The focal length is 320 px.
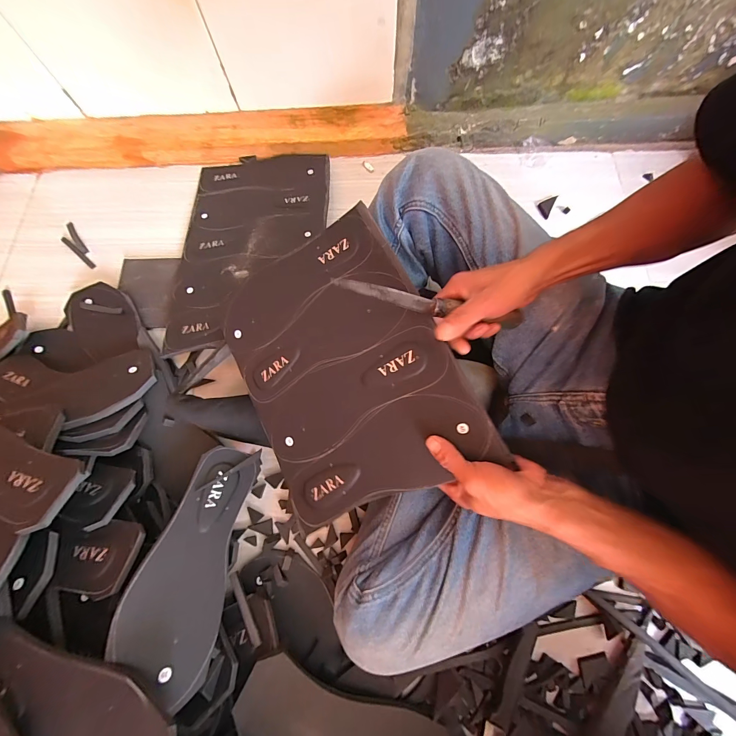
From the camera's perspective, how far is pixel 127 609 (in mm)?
325

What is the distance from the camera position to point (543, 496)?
28.2cm

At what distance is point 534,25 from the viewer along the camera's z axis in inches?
20.31

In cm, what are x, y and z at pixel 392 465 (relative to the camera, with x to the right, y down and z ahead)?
(2.8, 11.0, 35.8)

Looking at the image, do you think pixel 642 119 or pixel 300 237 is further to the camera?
pixel 642 119

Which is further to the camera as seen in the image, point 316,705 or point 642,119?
point 642,119

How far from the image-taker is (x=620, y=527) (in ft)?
0.875

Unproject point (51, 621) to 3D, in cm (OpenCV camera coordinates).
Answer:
(-33.1, 26.4, 33.2)

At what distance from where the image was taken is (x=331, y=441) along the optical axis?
0.391 m

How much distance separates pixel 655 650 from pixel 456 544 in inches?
12.81

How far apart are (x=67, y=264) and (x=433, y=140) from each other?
74.7cm

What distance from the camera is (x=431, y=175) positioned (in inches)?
14.77

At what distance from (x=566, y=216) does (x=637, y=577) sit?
597mm

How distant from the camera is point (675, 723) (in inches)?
15.37

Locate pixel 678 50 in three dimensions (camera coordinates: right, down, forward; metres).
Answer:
(0.539, -0.550, 0.551)

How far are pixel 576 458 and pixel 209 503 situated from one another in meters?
0.436

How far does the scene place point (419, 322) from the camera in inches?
14.03

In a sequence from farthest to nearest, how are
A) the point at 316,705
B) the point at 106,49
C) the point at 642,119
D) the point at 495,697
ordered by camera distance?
the point at 642,119, the point at 106,49, the point at 495,697, the point at 316,705

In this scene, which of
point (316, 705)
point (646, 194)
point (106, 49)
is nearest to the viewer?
point (646, 194)

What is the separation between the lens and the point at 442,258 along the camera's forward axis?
0.416 metres

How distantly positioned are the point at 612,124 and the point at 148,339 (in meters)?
0.958

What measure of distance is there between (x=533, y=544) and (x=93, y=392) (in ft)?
1.984
